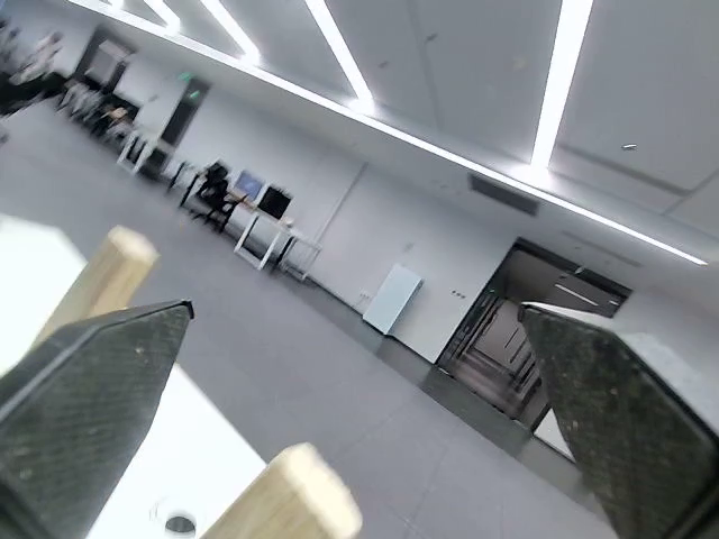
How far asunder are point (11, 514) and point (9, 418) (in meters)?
0.018

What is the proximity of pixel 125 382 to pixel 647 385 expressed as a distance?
108 mm

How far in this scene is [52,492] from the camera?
0.204 feet

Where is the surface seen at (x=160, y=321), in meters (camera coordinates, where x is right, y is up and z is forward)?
(-0.051, -0.008, 0.088)

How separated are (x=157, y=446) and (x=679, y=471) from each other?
15.54 inches

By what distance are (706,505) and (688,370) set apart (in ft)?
0.076

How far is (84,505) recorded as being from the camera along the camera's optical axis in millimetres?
70

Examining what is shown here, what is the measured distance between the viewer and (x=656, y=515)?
0.063 metres

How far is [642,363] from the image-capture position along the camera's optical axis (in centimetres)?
6.5

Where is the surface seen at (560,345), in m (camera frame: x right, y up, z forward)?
(0.049, -0.014, 0.083)

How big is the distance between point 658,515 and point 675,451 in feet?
0.046

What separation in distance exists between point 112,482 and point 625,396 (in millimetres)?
111

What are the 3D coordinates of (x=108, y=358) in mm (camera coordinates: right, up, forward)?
(-53, -15, 73)

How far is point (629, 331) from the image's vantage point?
6.9cm

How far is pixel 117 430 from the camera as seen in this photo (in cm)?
7.6

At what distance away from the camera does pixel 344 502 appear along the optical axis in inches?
5.83

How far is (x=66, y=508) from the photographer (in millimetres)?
65

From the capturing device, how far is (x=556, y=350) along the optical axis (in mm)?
84
